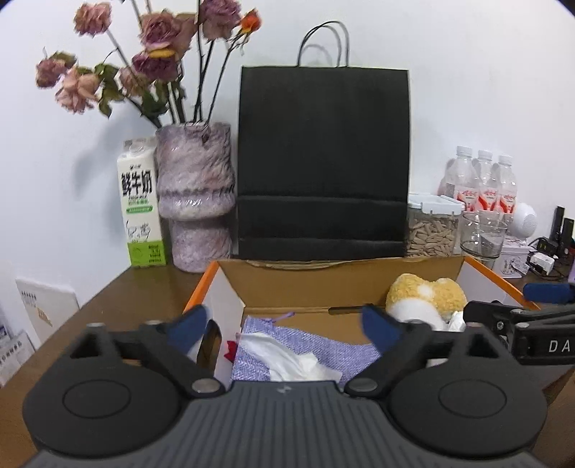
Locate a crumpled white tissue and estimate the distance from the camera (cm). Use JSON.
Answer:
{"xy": [287, 360], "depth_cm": 19.0}

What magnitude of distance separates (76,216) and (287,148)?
581 millimetres

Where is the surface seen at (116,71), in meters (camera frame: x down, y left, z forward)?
(-0.288, 0.288, 0.320)

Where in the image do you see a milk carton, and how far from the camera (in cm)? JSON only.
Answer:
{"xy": [142, 212], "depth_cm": 42.5}

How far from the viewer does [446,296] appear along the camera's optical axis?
25.6 centimetres

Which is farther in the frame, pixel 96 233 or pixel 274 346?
pixel 96 233

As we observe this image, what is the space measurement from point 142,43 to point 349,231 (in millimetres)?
394

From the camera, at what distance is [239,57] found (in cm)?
41.5

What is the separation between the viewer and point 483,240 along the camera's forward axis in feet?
1.262

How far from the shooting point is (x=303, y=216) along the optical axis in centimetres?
39.5

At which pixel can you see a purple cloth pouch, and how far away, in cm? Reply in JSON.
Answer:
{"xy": [323, 346], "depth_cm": 23.1}

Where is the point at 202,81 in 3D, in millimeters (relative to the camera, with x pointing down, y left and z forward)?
(-226, 117, 319)

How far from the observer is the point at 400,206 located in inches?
14.73

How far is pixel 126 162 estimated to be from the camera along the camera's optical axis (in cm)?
39.2

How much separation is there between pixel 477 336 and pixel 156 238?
18.86 inches

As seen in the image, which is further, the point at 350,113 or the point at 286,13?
the point at 286,13

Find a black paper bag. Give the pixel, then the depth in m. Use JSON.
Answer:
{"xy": [323, 162], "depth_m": 0.372}

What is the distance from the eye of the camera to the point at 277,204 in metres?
0.391

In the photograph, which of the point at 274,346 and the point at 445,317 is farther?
the point at 445,317

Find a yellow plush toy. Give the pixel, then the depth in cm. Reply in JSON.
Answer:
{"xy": [427, 295], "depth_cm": 25.3}

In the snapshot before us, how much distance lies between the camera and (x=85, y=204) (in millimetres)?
532

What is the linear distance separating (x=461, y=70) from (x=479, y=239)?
13.94 inches
